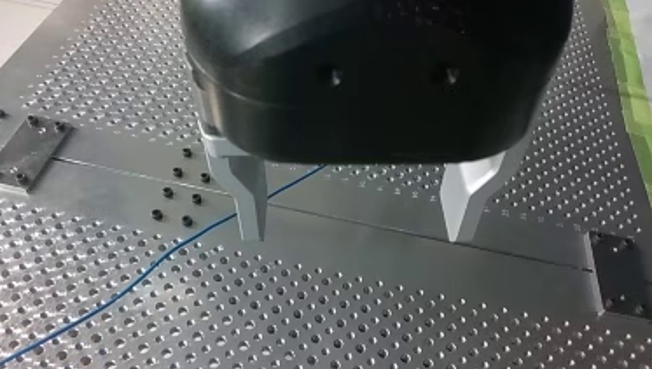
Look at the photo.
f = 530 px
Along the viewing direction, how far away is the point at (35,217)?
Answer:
50.4 centimeters
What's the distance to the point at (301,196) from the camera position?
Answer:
56.7 centimeters
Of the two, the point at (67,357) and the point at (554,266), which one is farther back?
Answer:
The point at (554,266)
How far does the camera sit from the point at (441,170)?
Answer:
62.0 centimeters
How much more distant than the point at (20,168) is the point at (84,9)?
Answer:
20.2 centimeters
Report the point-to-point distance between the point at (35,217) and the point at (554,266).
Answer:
51.7 centimeters
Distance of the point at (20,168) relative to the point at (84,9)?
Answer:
30.2 centimeters
